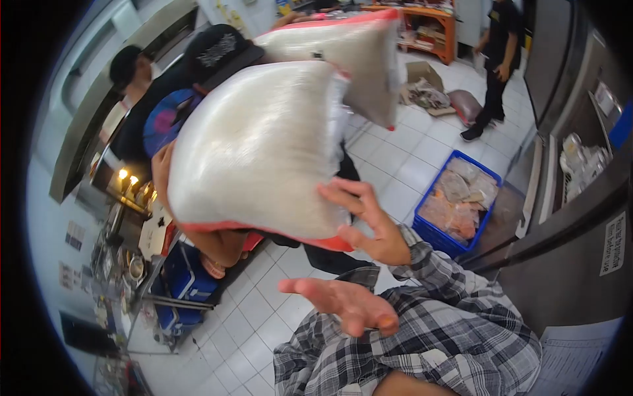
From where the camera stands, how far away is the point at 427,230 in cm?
113.9

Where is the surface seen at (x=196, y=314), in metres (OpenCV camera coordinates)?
(-1.436, 1.187, 1.398)

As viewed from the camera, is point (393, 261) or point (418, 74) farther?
point (418, 74)

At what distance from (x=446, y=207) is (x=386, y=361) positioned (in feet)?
3.536

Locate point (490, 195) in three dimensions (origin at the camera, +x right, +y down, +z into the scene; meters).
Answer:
(0.955, -0.010, 1.011)

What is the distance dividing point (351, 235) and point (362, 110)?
50.3 centimetres

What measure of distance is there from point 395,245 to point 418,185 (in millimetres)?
1535

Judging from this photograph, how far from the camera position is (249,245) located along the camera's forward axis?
4.632ft

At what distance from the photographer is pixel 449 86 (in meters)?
1.871

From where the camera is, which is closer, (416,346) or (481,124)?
(416,346)

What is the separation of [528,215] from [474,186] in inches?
25.78

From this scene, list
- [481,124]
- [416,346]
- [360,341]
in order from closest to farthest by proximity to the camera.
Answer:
[416,346] < [360,341] < [481,124]

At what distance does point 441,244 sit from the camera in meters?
1.127

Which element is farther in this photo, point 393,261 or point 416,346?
point 393,261

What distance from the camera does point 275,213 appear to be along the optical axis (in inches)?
11.52

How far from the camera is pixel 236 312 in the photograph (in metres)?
1.491

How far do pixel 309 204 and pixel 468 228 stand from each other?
108.4 centimetres

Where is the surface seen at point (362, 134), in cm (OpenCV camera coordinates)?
(23.0, -61.5, 193.8)

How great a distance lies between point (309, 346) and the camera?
11.73 inches

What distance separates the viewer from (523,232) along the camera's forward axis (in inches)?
17.56

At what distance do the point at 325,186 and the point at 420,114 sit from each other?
6.563 ft

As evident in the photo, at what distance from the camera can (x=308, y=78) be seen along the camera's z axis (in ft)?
1.007

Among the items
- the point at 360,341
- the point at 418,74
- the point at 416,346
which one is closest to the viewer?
the point at 416,346
